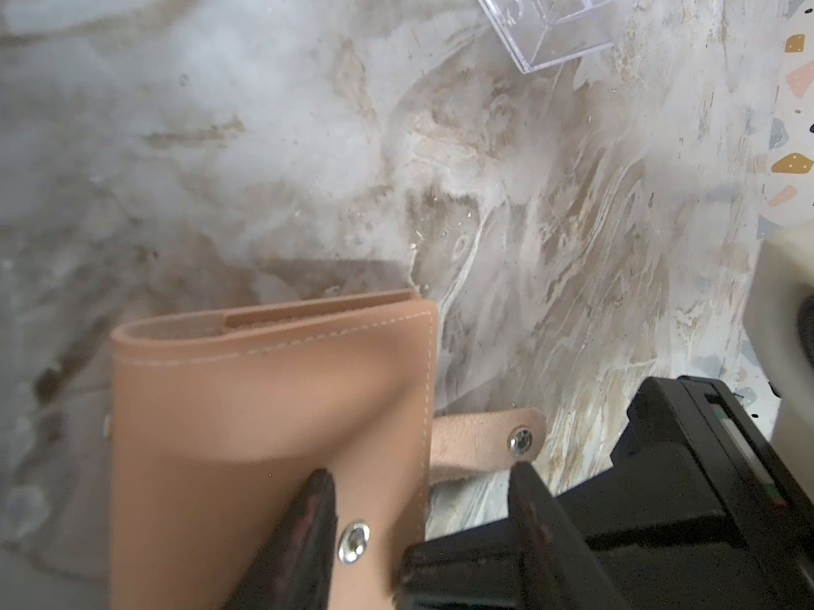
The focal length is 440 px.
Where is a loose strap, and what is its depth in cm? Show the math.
Position in the image: (480, 443)
Edge pixels: (482, 412), (490, 473)
Apparent size = √((490 - 482)² + (473 - 412)²) = 62 px
Real size ≈ 2.1 cm
Distance from the camera = focal length · real size / apparent size = 440 · 2.1 / 62 = 14.9 cm
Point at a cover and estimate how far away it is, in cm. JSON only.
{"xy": [269, 408], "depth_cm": 8.5}
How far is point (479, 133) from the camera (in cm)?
14.6
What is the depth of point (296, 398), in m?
0.089
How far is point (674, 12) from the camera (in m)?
0.258
